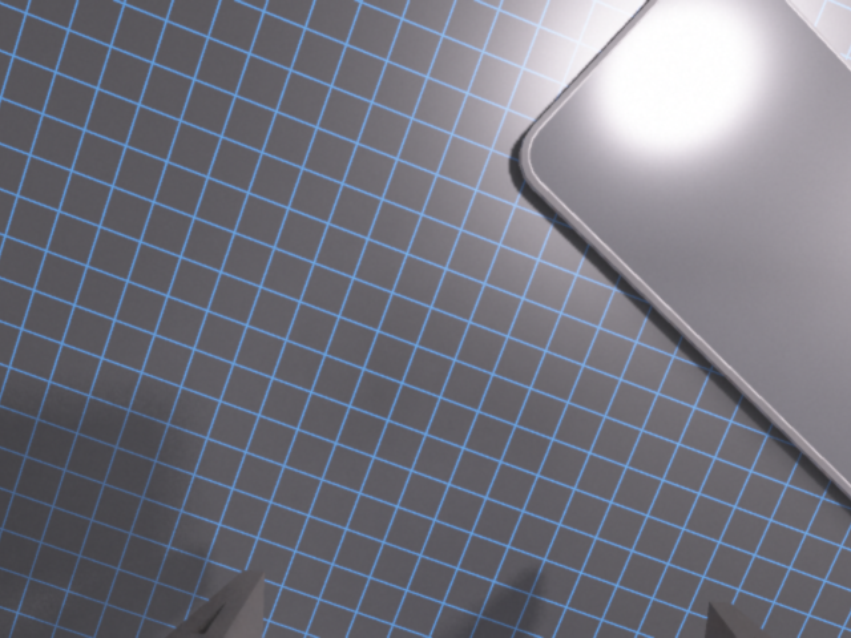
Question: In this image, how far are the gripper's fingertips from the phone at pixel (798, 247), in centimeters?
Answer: approximately 12.3 centimeters

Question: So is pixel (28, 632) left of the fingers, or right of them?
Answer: left

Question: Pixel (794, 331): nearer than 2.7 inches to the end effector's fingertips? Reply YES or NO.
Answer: NO

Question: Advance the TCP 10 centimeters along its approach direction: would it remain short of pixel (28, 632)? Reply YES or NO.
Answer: NO

